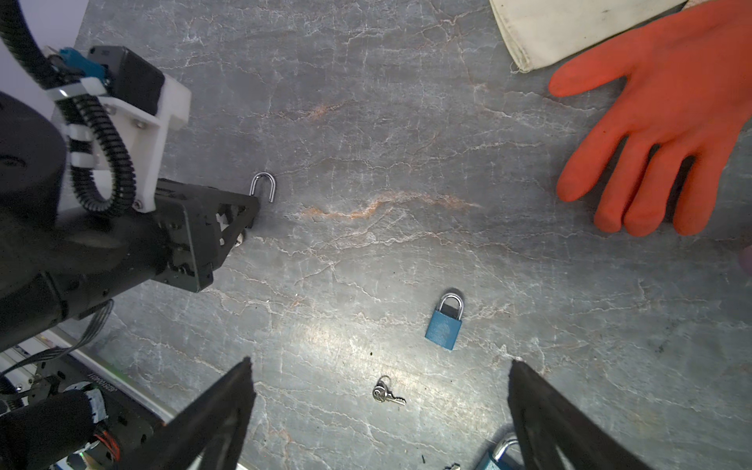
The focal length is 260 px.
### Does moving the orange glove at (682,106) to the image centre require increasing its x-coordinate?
No.

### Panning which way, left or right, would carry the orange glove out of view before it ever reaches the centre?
Left.

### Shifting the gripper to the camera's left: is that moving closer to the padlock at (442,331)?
No.

